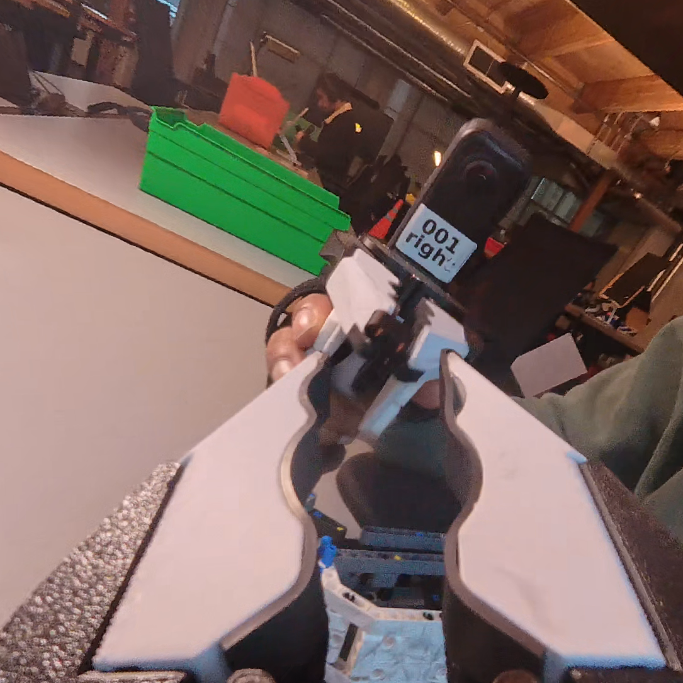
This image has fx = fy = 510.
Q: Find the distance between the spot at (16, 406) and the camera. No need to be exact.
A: Approx. 32 centimetres
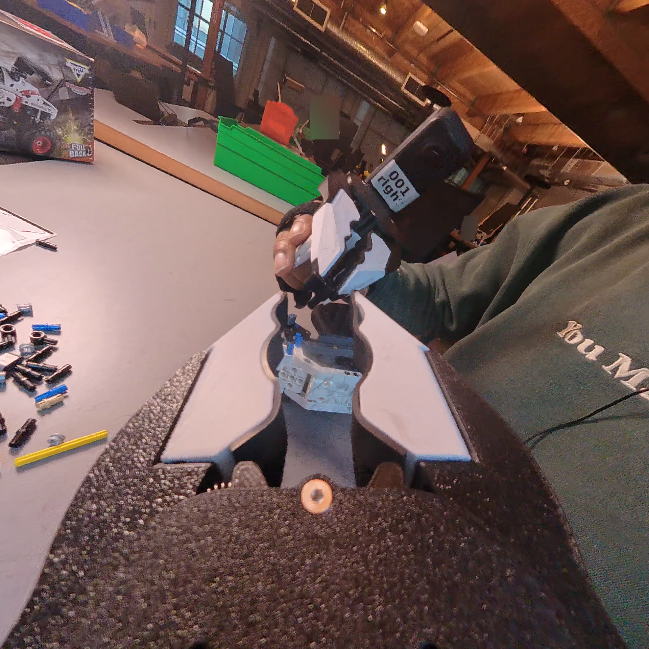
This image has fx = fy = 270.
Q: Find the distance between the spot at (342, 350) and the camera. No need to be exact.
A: Approx. 24 centimetres
